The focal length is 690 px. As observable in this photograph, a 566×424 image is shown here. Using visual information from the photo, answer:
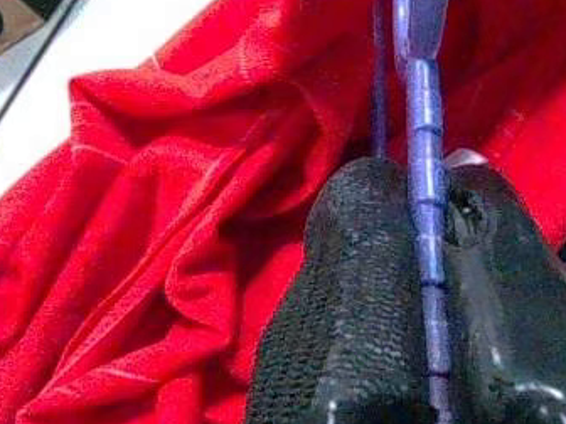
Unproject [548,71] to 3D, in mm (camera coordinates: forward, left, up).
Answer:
(200, -82, 43)

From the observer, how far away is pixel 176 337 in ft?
0.642

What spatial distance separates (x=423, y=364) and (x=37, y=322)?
0.587 ft

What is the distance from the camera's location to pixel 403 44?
89 millimetres

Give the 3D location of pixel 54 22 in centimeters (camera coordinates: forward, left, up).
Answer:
(95.9, 31.5, 26.3)

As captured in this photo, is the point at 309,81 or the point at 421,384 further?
the point at 309,81

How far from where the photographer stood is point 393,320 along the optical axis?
0.063m

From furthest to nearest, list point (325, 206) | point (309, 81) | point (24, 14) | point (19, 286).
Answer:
point (24, 14), point (19, 286), point (309, 81), point (325, 206)

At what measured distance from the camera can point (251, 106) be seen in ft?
0.607

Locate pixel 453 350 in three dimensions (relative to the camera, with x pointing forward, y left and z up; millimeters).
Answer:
(65, -16, -13)

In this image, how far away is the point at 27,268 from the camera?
0.721 ft

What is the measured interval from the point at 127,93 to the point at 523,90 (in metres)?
0.120

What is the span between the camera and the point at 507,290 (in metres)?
0.062

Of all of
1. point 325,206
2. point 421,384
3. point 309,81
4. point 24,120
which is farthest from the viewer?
point 24,120

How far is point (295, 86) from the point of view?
0.172 m

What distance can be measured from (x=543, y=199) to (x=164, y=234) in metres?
0.108

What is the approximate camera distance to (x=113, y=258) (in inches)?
8.30

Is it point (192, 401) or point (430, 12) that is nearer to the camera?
point (430, 12)

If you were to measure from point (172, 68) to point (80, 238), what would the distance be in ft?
0.226

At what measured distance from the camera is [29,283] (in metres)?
0.220

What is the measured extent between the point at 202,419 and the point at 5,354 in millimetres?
77
